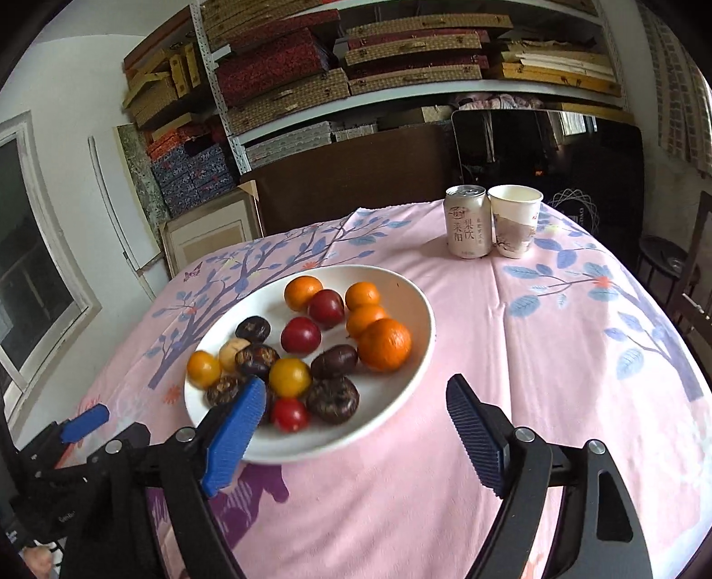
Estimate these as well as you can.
[request] What's the range from the camera to the paper cup near 515,220?
[reply] roughly 293mm
[request] What's the depth to the white plate near 418,340?
[reply] roughly 229mm
[request] Find how much deeper the spot at 249,293 is than the drink can near 466,222 in this image.
[reply] roughly 107mm
[request] Which is closest to the camera between the spot at 211,132 and the spot at 280,106?
[reply] the spot at 280,106
[request] does the spot at 253,133 sit closer to the lens than the spot at 196,153 does
Return a boolean.
[reply] true
[request] distance camera the spot at 364,86
[reply] roughly 881mm
[request] If I drew a straight line from the white plate near 418,340 to the spot at 196,153, how long would it be?
[reply] roughly 1561mm
[request] How far is the spot at 354,187 from where the picture was taken?
[reply] roughly 1090mm
